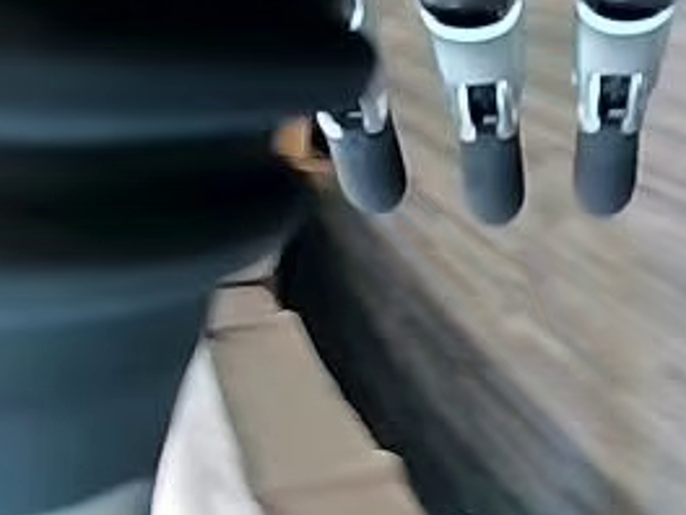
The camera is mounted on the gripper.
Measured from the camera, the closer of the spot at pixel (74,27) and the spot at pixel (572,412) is the spot at pixel (74,27).
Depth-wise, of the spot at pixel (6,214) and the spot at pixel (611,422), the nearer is the spot at pixel (6,214).
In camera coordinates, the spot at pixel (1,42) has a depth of 6.8 cm.
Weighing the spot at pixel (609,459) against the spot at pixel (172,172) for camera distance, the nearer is the spot at pixel (172,172).
